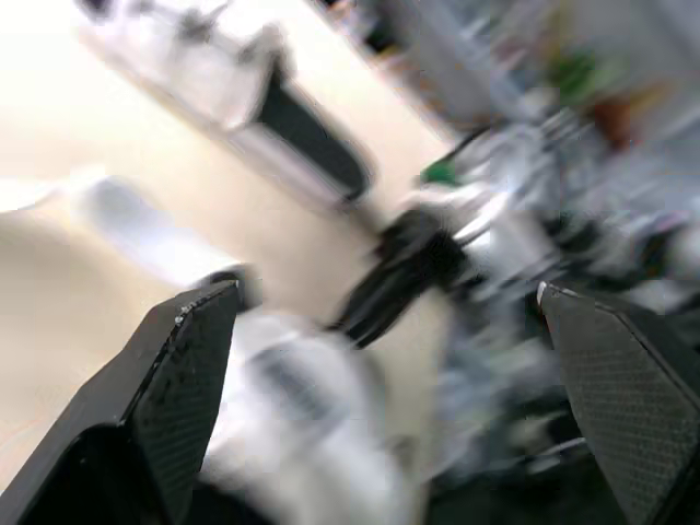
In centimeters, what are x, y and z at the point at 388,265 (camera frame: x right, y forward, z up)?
(2.3, 26.4, -0.1)

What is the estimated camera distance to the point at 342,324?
0.25 metres

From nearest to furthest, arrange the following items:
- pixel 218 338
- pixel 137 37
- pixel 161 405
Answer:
pixel 161 405 → pixel 218 338 → pixel 137 37

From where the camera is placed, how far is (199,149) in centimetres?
28.2

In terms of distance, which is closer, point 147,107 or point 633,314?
point 633,314

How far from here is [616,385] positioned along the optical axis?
0.237 ft

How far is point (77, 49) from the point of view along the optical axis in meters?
0.25

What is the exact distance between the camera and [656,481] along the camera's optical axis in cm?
6.2

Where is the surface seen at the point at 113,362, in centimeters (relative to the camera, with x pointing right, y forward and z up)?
(-3.6, 6.4, -1.5)

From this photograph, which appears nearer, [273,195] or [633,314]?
[633,314]

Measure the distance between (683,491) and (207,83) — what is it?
0.28 metres

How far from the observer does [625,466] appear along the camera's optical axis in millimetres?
69

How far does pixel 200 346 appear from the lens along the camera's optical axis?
77 millimetres

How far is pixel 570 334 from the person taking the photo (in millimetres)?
90

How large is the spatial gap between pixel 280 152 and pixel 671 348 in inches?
10.78

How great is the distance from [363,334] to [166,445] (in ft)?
0.62

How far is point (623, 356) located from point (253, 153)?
0.27 meters

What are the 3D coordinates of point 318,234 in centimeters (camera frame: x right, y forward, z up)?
(-2.4, 32.1, 2.1)

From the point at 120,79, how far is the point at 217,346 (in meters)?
0.25

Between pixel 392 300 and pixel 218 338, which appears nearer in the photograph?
pixel 218 338

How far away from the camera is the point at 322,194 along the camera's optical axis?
322 millimetres

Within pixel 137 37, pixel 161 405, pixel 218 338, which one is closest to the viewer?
pixel 161 405
